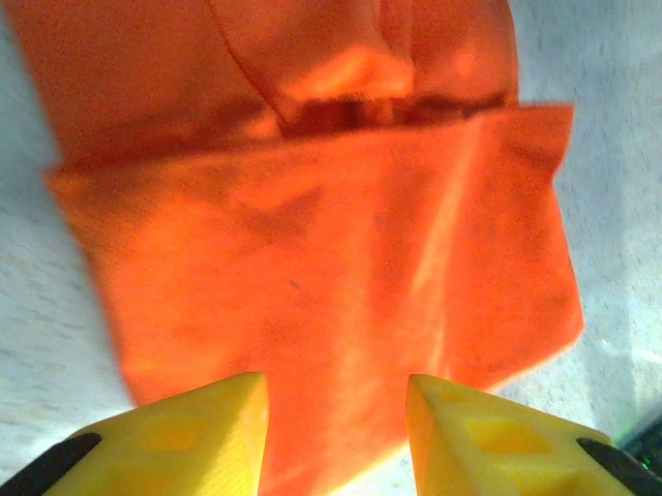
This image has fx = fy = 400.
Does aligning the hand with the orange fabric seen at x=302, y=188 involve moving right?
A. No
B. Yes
A
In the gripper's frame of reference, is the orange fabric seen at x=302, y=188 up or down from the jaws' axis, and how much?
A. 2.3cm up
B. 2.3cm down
A
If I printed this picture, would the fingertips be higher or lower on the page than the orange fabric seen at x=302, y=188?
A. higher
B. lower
B
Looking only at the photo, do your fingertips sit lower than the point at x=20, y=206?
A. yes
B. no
A
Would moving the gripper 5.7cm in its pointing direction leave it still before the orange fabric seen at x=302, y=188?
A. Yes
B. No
A
